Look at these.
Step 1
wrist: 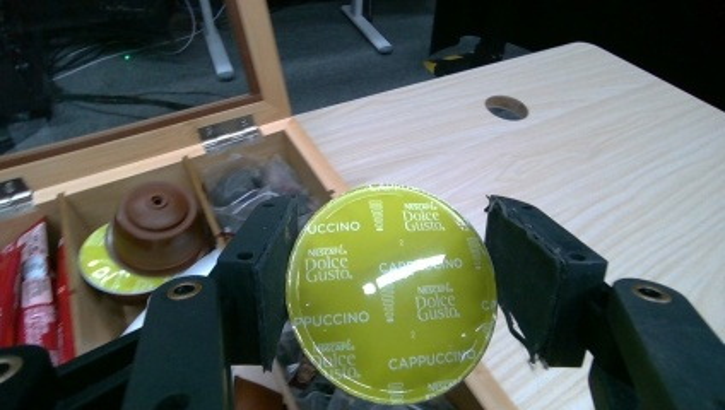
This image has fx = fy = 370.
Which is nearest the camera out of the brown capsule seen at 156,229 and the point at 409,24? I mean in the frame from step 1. the brown capsule seen at 156,229
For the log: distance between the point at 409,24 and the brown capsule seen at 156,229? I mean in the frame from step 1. 223.7cm
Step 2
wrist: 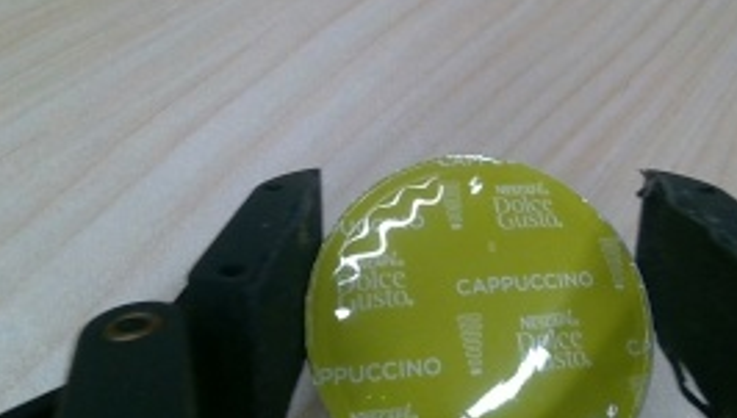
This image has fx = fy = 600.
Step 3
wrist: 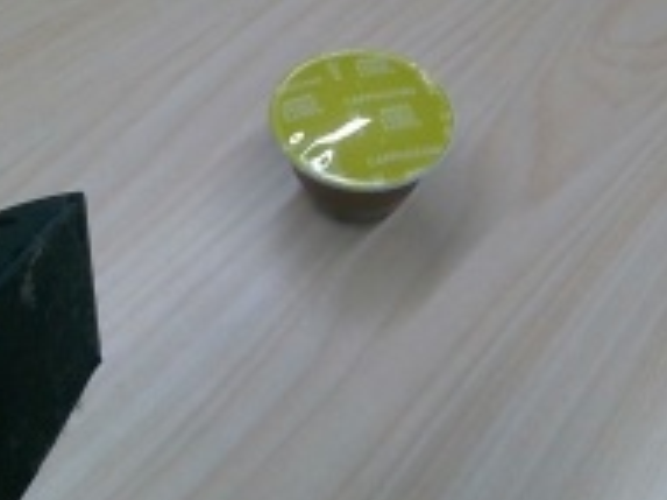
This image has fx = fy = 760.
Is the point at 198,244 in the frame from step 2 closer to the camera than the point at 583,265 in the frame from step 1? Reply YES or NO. NO
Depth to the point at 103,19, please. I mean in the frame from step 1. 178.6cm
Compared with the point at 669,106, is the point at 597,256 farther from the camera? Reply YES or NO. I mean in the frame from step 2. NO
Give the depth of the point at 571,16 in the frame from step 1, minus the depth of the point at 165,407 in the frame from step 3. 99.9cm
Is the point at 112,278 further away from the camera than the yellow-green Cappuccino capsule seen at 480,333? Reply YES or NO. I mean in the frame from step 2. YES
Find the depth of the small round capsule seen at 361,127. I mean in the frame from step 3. 21.3cm
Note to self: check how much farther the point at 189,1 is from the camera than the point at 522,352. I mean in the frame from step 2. 9.2cm
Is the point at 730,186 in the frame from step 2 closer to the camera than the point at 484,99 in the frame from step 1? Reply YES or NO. YES
